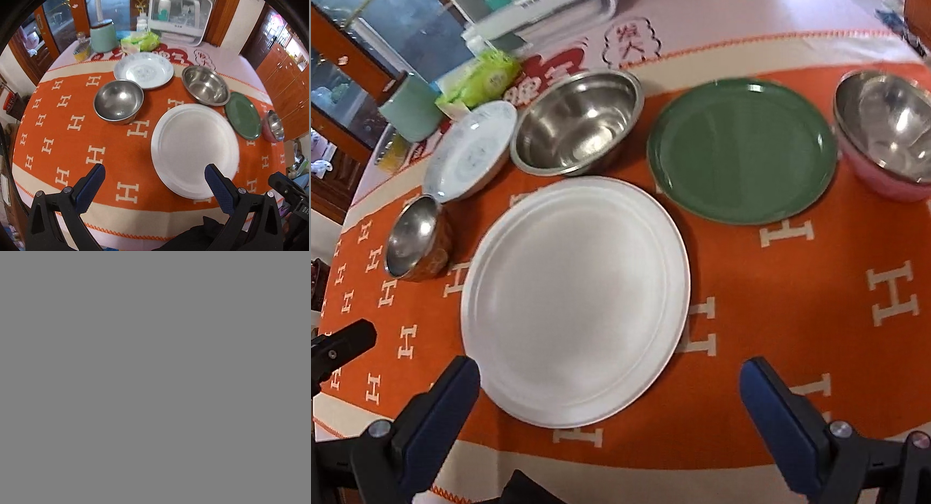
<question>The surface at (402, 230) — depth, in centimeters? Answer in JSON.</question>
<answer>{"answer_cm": 37.4}</answer>
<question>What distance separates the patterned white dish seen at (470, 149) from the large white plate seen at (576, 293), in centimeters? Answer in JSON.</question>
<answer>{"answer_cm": 31.7}</answer>
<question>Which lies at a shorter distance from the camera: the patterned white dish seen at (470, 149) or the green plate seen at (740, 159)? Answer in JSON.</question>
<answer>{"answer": "green plate"}</answer>
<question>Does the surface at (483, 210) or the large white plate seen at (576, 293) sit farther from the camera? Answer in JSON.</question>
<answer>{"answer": "surface at (483, 210)"}</answer>
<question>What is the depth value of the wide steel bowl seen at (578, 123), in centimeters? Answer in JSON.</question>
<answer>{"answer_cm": 37.8}</answer>
